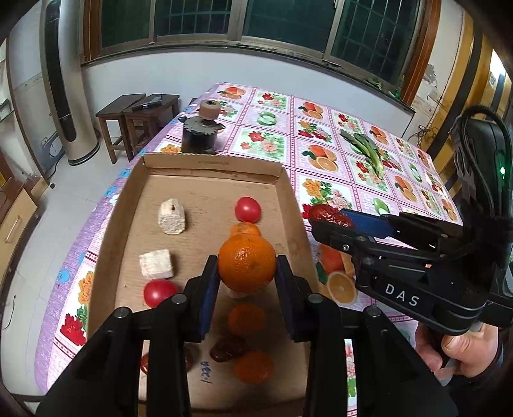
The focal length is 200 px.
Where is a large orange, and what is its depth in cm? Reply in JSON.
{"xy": [246, 262], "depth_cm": 10.5}
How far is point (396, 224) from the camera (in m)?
0.14
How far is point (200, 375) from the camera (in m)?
0.13
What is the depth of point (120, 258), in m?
0.18
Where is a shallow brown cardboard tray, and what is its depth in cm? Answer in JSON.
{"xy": [207, 184], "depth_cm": 27.3}
